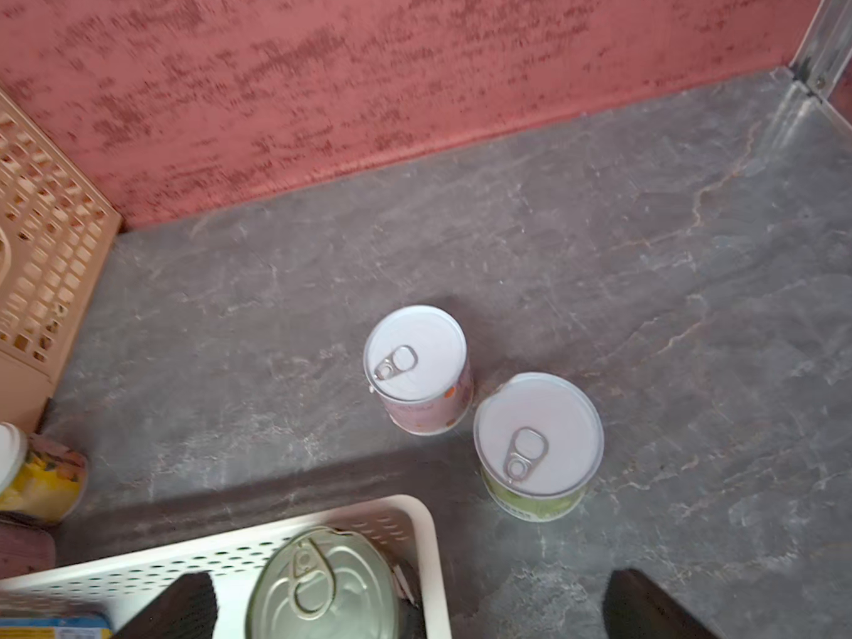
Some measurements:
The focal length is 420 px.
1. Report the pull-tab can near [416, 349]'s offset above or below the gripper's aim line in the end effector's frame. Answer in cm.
4.5 centimeters down.
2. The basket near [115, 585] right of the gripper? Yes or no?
No.
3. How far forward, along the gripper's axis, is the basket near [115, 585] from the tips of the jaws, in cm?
12.7 centimeters.
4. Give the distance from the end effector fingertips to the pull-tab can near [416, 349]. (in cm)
22.0 centimeters.
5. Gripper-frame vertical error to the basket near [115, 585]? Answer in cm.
16.8 centimeters down.
